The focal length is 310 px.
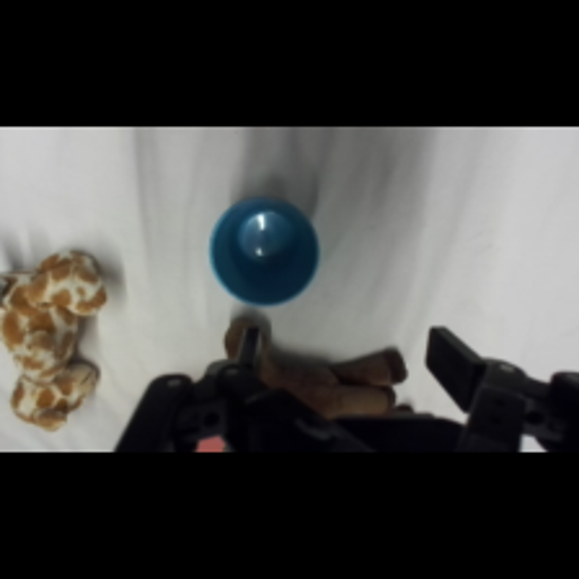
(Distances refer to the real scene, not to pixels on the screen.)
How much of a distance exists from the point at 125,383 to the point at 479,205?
0.41m

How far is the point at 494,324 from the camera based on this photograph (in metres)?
0.33

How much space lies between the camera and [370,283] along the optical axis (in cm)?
31.7

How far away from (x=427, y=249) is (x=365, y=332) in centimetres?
10.4

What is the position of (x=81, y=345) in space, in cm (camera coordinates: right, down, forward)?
(-21.9, 5.4, 32.7)

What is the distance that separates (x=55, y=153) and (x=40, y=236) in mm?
78

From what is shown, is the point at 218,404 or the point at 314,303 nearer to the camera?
the point at 218,404

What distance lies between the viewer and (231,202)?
29.1 centimetres

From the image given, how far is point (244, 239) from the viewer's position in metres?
0.29

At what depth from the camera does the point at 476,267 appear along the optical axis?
0.32m

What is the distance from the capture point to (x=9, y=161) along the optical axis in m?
0.28

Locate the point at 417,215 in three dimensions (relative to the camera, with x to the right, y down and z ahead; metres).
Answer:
(0.121, -0.075, 0.299)

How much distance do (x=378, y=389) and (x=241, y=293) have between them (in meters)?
0.18

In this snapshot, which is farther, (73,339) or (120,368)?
(120,368)

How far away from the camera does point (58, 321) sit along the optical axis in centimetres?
26.4

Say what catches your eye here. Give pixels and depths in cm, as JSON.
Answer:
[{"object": "spotted giraffe plush", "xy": [50, 339], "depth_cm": 25.0}, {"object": "blue cup", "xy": [264, 252], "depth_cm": 29.2}, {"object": "brown plush toy", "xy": [324, 373], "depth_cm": 31.1}]

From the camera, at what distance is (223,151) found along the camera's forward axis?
0.911ft

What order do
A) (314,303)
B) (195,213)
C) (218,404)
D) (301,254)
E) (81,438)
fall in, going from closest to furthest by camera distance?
(218,404) → (301,254) → (195,213) → (314,303) → (81,438)
